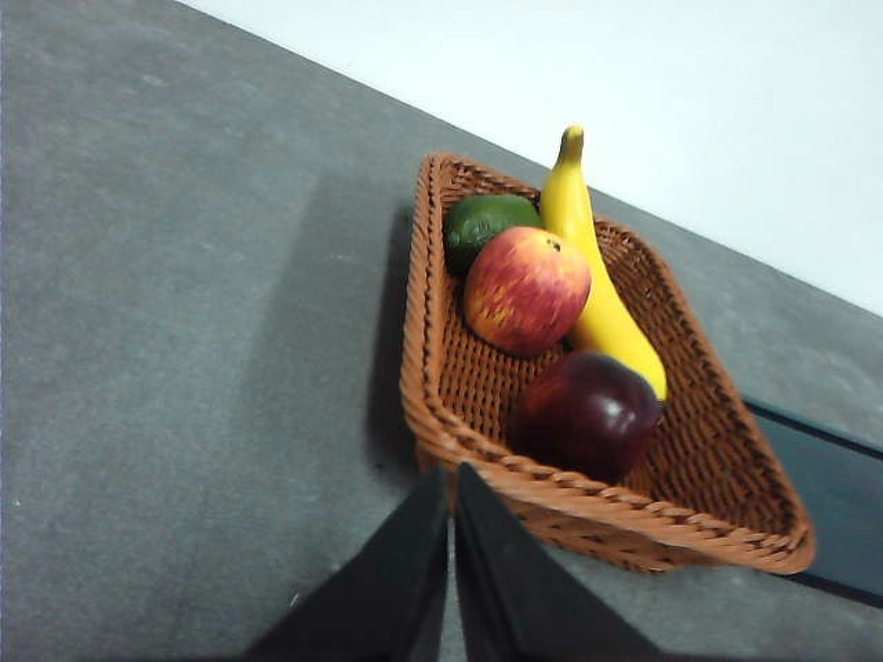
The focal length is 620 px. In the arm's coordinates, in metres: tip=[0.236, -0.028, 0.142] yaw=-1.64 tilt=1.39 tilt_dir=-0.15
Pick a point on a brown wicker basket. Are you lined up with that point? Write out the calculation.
Brown wicker basket: at (427, 414)
Where the gripper would land if it went straight down: below the image
Offset right in the image ≈ 0.013 m
Offset up in the image ≈ 0.088 m
Image right, in the arm's axes = (cos(yaw), sin(yaw)) = (cos(-1.64), sin(-1.64)) = (-0.069, -0.998)
Image up, in the arm's axes = (-sin(yaw), cos(yaw)) = (0.998, -0.069)
Move = offset right * image right + offset up * image up = 0.013 * (-0.069, -0.998) + 0.088 * (0.998, -0.069) = (0.087, -0.019) m
Goal = tip + move = (0.236, -0.028) + (0.087, -0.019) = (0.323, -0.047) m
Length of the move = sqrt(0.087^2 + (-0.019)^2) = 0.089 m
Lined up (within 0.02 m)? 0.089 >= 0.02, so no
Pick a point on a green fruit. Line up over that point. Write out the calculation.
Green fruit: at (489, 219)
Where the gripper would land if it went straight down: below the image
Offset right in the image ≈ 0.044 m
Offset up in the image ≈ 0.284 m
Image right, in the arm's axes = (cos(yaw), sin(yaw)) = (cos(-1.64), sin(-1.64)) = (-0.069, -0.998)
Image up, in the arm's axes = (-sin(yaw), cos(yaw)) = (0.998, -0.069)
Move = offset right * image right + offset up * image up = 0.044 * (-0.069, -0.998) + 0.284 * (0.998, -0.069) = (0.280, -0.064) m
Goal = tip + move = (0.236, -0.028) + (0.280, -0.064) = (0.516, -0.092) m
Length of the move = sqrt(0.280^2 + (-0.064)^2) = 0.287 m
Lined up before the move (within 0.02 m)? 0.287 >= 0.02, so no
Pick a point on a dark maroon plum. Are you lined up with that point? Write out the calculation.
Dark maroon plum: at (591, 414)
Where the gripper would land if it went straight down: below the image
Offset right in the image ≈ 0.090 m
Offset up in the image ≈ 0.127 m
Image right, in the arm's axes = (cos(yaw), sin(yaw)) = (cos(-1.64), sin(-1.64)) = (-0.069, -0.998)
Image up, in the arm's axes = (-sin(yaw), cos(yaw)) = (0.998, -0.069)
Move = offset right * image right + offset up * image up = 0.090 * (-0.069, -0.998) + 0.127 * (0.998, -0.069) = (0.121, -0.099) m
Goal = tip + move = (0.236, -0.028) + (0.121, -0.099) = (0.357, -0.127) m
Length of the move = sqrt(0.121^2 + (-0.099)^2) = 0.156 m
Lined up (within 0.02 m)? 0.156 >= 0.02, so no
